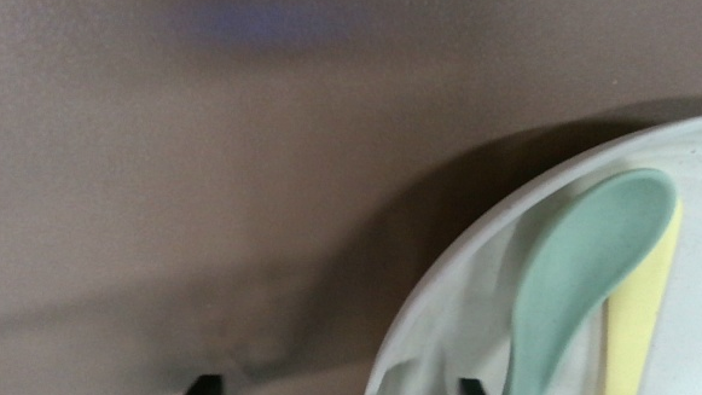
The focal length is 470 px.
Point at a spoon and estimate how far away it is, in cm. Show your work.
Pixel: (605, 231)
Endpoints: (507, 369), (645, 169)
Apparent span = √((645 - 507)² + (369 - 169)²) = 243 px
Real span ≈ 8.0 cm
Distance from the camera = focal length · real span / apparent span = 470 · 8.0 / 243 = 15.5 cm
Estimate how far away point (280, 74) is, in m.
0.113
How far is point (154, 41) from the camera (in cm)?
10.4
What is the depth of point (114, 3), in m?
0.099
